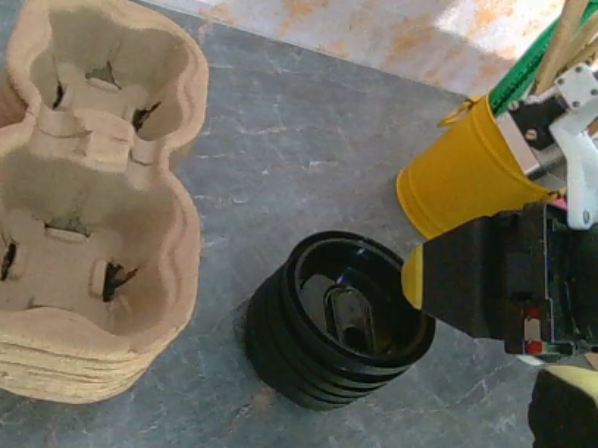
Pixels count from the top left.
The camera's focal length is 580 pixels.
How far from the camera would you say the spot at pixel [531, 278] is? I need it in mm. 266
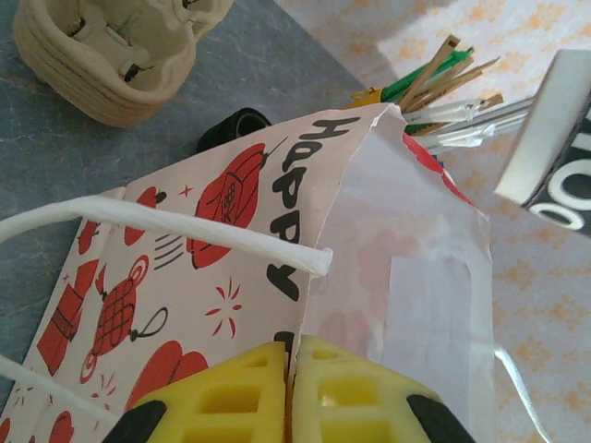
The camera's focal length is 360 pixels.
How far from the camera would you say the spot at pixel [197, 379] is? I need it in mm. 70
